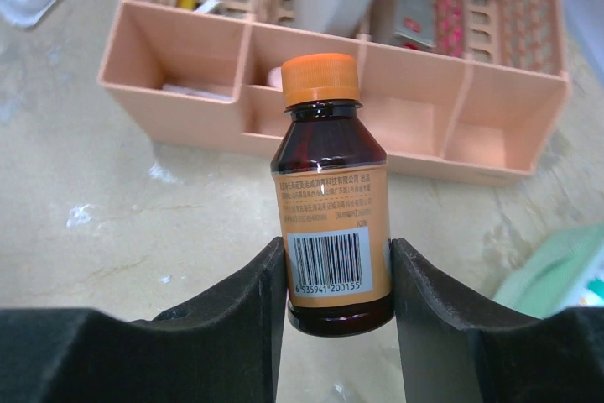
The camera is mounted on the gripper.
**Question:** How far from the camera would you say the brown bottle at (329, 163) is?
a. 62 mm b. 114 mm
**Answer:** b.

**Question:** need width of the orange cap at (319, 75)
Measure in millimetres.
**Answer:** 15 mm

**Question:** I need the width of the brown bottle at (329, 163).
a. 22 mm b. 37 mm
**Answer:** b.

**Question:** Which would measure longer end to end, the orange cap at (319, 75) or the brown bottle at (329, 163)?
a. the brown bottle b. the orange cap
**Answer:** a.

